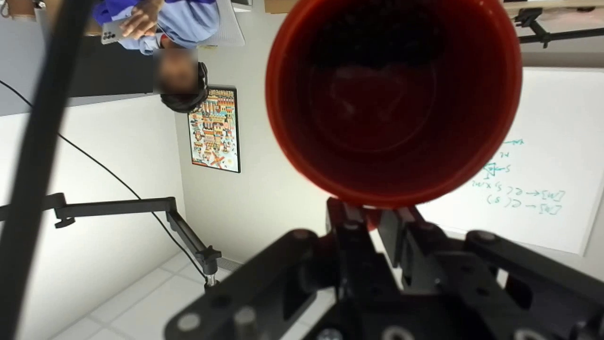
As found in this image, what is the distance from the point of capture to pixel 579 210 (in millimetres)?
1533

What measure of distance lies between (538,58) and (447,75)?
5.376 ft

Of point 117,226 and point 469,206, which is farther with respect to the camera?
point 117,226

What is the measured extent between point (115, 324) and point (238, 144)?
141.6cm

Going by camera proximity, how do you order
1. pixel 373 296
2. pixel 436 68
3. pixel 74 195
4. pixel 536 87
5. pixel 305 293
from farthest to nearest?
pixel 74 195 > pixel 536 87 > pixel 436 68 > pixel 305 293 > pixel 373 296

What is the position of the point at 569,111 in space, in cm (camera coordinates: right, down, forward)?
(111.1, -24.3, 143.5)

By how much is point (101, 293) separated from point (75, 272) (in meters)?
0.27

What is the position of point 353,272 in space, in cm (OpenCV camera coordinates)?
(1.4, 2.8, 9.5)

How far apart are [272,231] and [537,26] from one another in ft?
6.31

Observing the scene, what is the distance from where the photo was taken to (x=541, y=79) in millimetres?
1450

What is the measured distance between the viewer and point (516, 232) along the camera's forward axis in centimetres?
168.6

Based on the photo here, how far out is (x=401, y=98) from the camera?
17.9cm

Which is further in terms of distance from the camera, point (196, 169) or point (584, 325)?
point (196, 169)

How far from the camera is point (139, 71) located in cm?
223.3

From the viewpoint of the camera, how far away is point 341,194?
0.461ft

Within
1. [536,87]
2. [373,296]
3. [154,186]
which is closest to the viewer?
[373,296]

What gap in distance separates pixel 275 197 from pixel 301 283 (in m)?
2.30

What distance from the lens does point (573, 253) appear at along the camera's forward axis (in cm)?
159.1

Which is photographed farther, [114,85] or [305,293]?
[114,85]

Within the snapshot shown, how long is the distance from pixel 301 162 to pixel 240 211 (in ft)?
8.33

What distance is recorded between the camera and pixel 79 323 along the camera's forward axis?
2.22 m

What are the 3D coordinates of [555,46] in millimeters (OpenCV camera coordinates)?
(1038, -503, 1416)

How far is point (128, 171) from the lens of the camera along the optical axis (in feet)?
7.86
